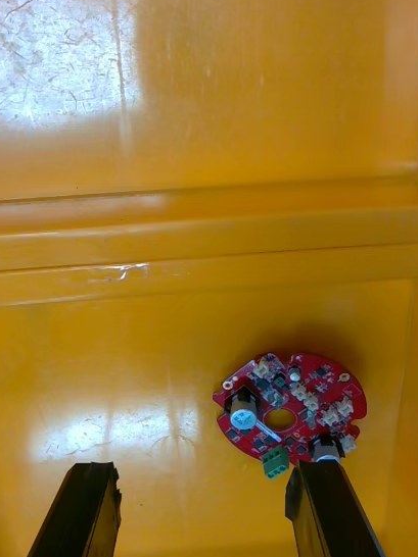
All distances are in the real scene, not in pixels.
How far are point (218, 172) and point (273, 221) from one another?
0.223 ft

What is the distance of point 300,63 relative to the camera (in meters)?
0.195

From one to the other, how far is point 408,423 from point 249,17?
24.8 centimetres

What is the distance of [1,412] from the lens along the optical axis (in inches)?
9.90

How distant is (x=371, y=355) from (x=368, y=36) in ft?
0.571

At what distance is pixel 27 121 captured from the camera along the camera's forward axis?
0.199 m

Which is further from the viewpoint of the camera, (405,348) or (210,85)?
(405,348)

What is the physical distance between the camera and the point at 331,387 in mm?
237

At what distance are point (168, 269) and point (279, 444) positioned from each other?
0.534 ft

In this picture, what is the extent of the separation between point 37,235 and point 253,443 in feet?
0.623

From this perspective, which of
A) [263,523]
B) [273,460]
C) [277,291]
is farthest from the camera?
[263,523]

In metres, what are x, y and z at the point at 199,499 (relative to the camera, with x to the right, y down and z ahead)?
(-0.007, 0.157, 0.280)

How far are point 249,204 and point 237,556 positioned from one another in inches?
10.83

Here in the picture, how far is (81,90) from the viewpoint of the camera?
0.641 feet

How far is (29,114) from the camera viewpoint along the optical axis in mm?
198

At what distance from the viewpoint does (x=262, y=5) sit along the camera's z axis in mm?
186

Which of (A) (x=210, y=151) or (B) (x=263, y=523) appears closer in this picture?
(A) (x=210, y=151)

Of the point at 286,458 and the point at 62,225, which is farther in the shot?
the point at 286,458

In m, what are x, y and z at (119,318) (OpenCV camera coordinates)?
(-0.052, 0.024, 0.233)

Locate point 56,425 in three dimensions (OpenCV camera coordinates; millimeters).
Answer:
(-98, 95, 256)

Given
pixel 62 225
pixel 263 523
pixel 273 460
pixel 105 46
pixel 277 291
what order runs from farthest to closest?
pixel 263 523
pixel 273 460
pixel 277 291
pixel 105 46
pixel 62 225

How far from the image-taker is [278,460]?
257 millimetres

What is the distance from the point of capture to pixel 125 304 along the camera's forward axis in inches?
9.07
